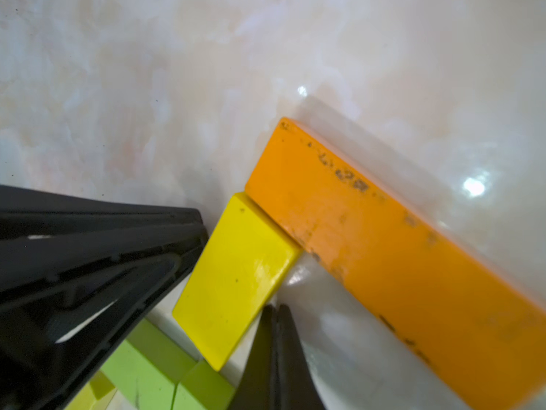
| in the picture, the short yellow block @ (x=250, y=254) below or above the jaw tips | above |
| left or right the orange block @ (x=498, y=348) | right |
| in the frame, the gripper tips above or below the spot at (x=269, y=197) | below |
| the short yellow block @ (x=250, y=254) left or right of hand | left |
